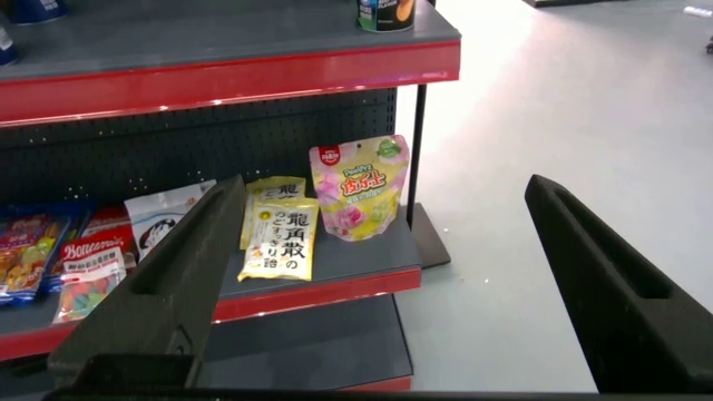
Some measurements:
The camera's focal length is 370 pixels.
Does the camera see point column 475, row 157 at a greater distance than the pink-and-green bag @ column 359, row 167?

Yep.

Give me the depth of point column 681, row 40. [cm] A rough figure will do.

Roughly 256 cm.

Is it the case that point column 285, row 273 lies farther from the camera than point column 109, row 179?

Nope.

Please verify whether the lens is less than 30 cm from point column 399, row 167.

Nope.

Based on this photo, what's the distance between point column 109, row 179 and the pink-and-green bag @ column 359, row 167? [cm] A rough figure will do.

Roughly 55 cm.

